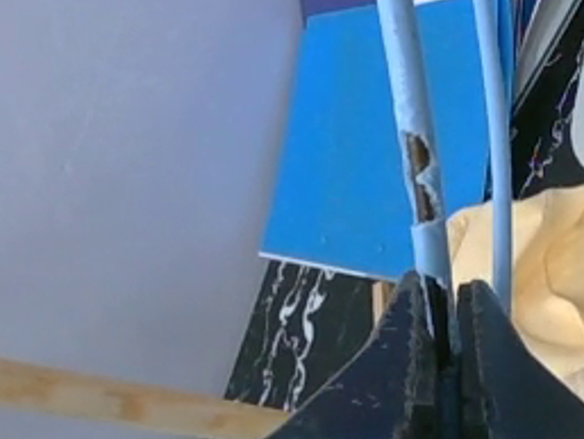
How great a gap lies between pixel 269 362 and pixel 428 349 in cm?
78.9

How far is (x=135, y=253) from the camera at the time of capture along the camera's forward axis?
89.4 cm

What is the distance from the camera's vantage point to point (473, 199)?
2.189 feet

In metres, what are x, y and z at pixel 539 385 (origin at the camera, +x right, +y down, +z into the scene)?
(0.026, 0.018, 0.092)

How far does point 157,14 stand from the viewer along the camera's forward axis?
0.866 metres

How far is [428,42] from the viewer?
28.73 inches

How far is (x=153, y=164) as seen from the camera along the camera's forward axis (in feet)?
2.915

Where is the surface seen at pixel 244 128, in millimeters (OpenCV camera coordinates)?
(-45, -93, 928)

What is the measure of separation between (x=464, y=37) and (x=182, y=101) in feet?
1.034

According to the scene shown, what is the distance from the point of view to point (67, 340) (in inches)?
34.39

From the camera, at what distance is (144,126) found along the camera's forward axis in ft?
2.878

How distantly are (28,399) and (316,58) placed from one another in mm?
477

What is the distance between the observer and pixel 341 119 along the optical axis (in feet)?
2.754

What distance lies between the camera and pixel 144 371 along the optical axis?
0.916 m

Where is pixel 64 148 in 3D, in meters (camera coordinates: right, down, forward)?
(-0.199, -0.064, 0.846)
